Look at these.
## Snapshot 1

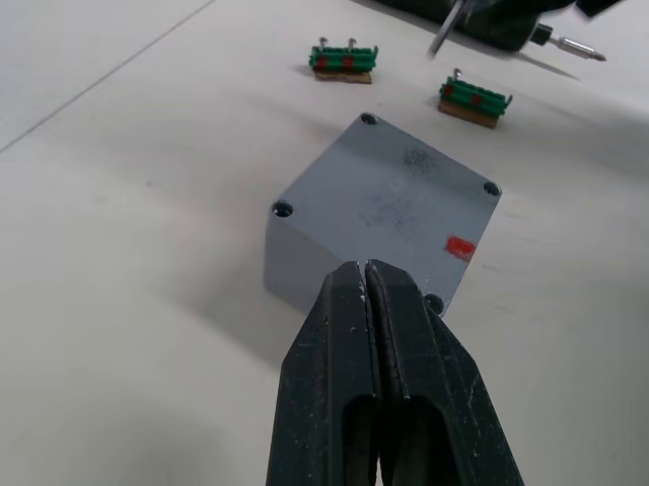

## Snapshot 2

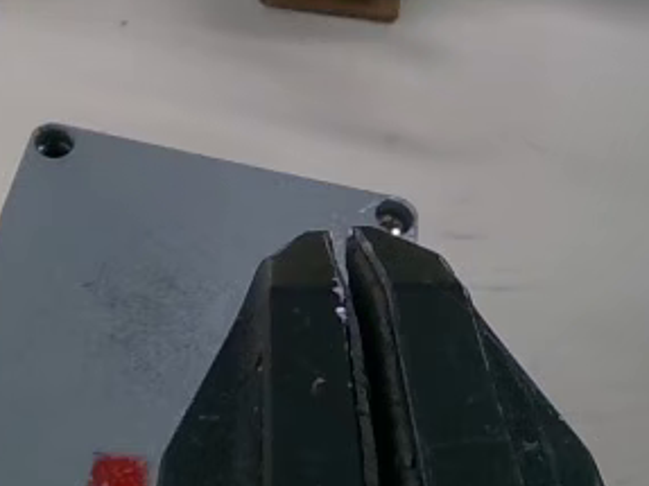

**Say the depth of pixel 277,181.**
Around 169 millimetres

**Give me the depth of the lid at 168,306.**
Around 151 millimetres

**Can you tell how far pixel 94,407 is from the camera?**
Around 139 millimetres

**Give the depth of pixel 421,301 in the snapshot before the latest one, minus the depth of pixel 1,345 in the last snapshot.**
-70 millimetres

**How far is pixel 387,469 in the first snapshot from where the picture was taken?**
Around 63 millimetres

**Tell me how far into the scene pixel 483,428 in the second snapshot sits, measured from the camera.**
Around 66 millimetres

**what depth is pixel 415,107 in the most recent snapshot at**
Around 264 millimetres

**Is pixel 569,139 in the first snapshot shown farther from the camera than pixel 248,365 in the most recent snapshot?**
Yes

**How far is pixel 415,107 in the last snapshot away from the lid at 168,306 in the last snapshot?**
Around 134 millimetres

